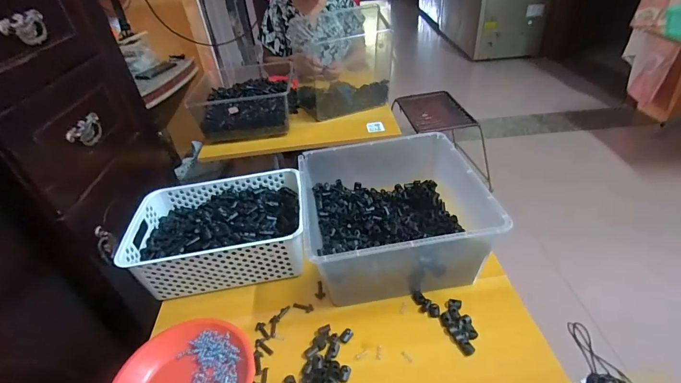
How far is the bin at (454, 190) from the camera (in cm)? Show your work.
Endpoints: (306, 254), (512, 220)
Actual size ≈ 37.5 cm
Apparent size = √((512 − 306)² + (254 − 220)²) = 209 px
Focal length ≈ 360 px
Distance from the camera = focal length × actual size / apparent size = 360 × 37.5 / 209 = 64.6 cm
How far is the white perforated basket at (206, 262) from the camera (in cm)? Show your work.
Endpoints: (114, 254), (303, 222)
Actual size ≈ 36.0 cm
Apparent size = √((303 − 114)² + (254 − 222)²) = 192 px
Distance from the camera = focal length × actual size / apparent size = 360 × 36.0 / 192 = 67.5 cm
